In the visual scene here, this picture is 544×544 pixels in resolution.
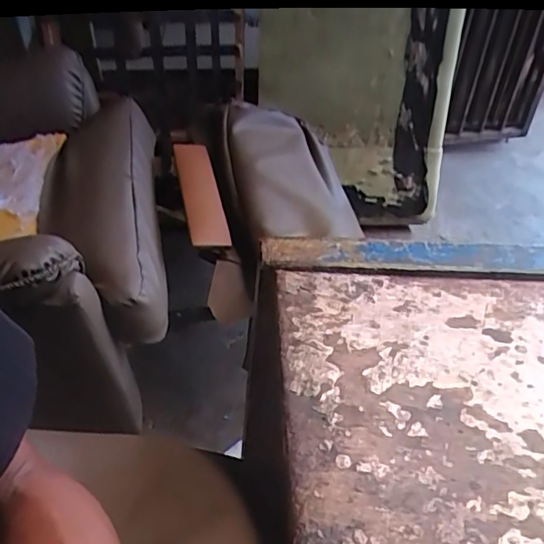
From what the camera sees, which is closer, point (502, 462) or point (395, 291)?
point (502, 462)

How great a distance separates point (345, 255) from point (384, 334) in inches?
4.10

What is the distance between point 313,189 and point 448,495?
2.902 feet

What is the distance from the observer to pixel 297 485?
40.4cm

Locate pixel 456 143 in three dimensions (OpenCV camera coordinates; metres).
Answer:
(0.727, -0.508, 2.184)

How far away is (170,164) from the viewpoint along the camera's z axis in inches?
61.61

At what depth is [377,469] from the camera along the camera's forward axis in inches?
16.41

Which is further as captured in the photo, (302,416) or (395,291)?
(395,291)

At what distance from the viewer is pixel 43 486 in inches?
13.37

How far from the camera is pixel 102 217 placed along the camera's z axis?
1071mm

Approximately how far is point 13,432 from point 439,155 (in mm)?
1470

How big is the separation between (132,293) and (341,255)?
0.454 metres

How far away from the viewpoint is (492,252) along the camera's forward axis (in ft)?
2.018

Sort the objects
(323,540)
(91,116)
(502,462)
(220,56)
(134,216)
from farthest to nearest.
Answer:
(220,56)
(91,116)
(134,216)
(502,462)
(323,540)

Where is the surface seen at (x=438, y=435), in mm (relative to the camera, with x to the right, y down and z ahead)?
(134, 132, 445)

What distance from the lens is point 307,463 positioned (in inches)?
16.41

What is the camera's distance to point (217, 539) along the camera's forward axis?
0.421 meters

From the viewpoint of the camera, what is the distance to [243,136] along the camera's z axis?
4.435 ft

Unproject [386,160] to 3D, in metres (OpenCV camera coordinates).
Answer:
(0.333, -0.324, 1.609)

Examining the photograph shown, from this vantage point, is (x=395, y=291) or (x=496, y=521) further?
(x=395, y=291)

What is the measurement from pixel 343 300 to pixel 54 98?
1.015 m

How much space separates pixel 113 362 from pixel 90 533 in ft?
2.179

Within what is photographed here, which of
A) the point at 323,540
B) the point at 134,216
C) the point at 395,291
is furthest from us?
the point at 134,216
